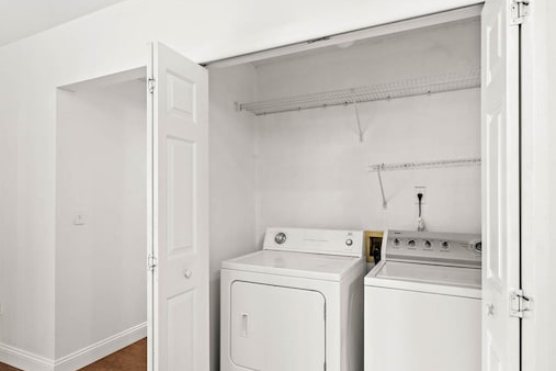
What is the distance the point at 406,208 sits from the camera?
2422 millimetres

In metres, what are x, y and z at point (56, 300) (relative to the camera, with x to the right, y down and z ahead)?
(-1.52, 0.79, 2.40)

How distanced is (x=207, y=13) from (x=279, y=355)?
1.89 meters

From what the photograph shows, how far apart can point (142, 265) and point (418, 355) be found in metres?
2.46

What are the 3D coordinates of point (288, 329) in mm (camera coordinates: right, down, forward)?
(59, 773, 1853)

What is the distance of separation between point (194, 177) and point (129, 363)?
173 centimetres

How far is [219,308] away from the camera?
7.50ft

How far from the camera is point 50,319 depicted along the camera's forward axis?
2.40 metres

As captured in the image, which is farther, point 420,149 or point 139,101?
point 139,101

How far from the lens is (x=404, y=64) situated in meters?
2.49

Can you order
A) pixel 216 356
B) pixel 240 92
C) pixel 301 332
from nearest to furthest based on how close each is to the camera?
pixel 301 332 < pixel 216 356 < pixel 240 92

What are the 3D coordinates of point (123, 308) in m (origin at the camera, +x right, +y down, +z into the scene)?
(-1.31, 1.05, 2.97)

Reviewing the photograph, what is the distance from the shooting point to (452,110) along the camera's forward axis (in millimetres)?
2325

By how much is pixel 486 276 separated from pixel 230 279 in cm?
131

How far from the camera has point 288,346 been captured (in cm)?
185

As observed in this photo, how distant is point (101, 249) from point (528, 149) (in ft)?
9.29

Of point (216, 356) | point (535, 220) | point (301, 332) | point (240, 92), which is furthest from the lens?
point (240, 92)

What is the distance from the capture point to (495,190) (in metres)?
1.17

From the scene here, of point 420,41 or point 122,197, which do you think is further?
point 122,197

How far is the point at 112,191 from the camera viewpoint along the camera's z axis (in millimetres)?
2910

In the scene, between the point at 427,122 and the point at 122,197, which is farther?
the point at 122,197

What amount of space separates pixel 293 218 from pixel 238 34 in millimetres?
1405

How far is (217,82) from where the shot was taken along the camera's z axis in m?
2.44
